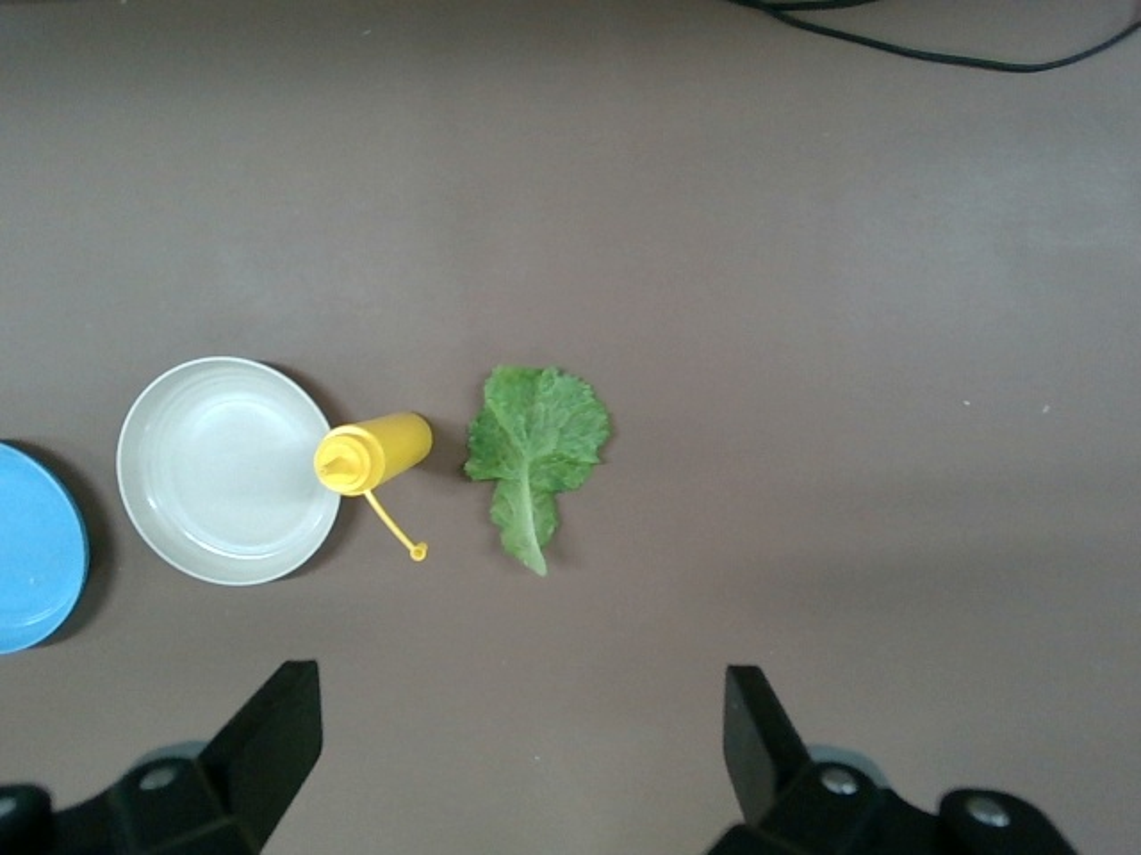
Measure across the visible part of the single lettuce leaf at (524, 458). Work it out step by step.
Physical span ≈ 14.1 cm
Endpoints: (494, 524), (565, 373)
Span in pixels = √((565 − 494)² + (524 − 373)²) = 167 px
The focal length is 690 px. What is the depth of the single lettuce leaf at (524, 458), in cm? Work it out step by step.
Distance = focal length × physical span / span in pixels = 690 × 14.1 / 167 = 58.3 cm
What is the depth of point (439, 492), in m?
0.604
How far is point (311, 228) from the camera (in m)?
0.582
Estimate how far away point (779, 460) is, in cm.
58.3
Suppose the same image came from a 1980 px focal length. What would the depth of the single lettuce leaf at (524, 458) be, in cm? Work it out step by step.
Distance = focal length × physical span / span in pixels = 1980 × 14.1 / 167 = 167.2 cm
